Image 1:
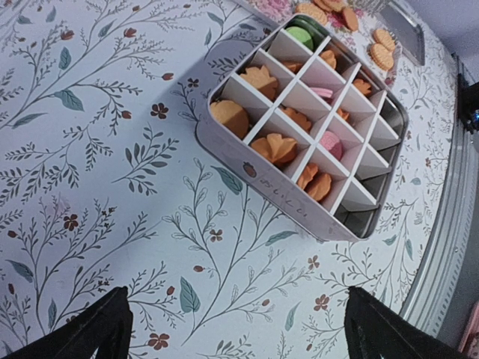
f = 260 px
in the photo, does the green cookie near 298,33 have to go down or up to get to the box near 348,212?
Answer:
down
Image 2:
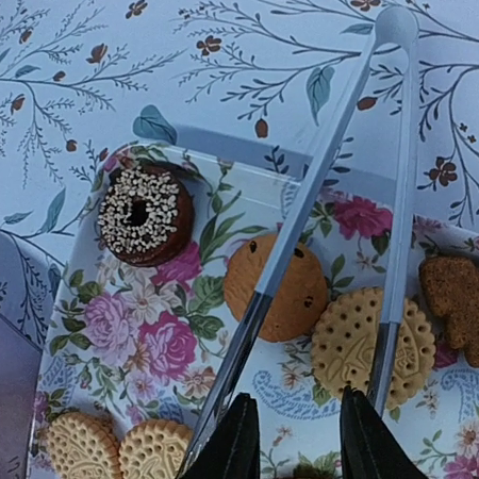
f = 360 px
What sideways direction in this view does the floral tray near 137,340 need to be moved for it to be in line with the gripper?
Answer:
right
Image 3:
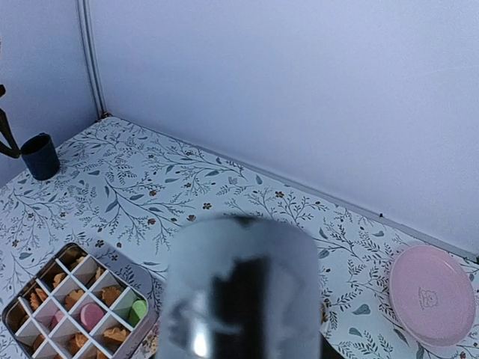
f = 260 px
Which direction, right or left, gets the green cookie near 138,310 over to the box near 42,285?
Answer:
left
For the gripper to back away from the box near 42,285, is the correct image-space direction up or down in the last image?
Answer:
up
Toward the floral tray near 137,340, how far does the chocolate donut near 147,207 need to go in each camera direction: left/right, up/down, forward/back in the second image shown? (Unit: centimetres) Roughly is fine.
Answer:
1 centimeter left; 6 centimeters down; 0 centimeters forward
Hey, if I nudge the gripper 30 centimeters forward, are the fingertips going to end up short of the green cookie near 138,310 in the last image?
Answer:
no
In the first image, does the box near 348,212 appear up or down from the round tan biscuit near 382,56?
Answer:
down
